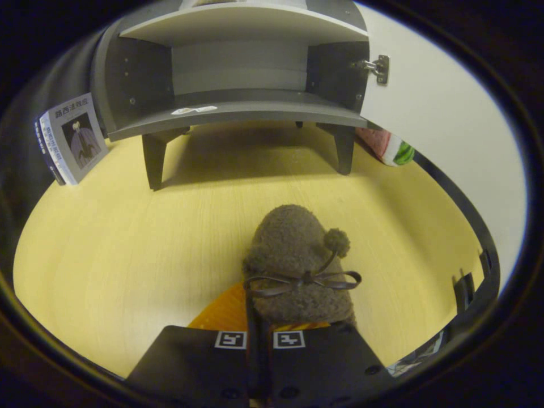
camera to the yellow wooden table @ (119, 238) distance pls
18.1 cm
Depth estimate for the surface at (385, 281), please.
17.8 cm
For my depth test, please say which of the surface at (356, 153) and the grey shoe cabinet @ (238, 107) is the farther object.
the surface at (356, 153)
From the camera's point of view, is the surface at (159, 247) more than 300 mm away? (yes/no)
no
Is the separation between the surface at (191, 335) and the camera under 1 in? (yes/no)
no
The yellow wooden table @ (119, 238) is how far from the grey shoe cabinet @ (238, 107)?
24.6 cm
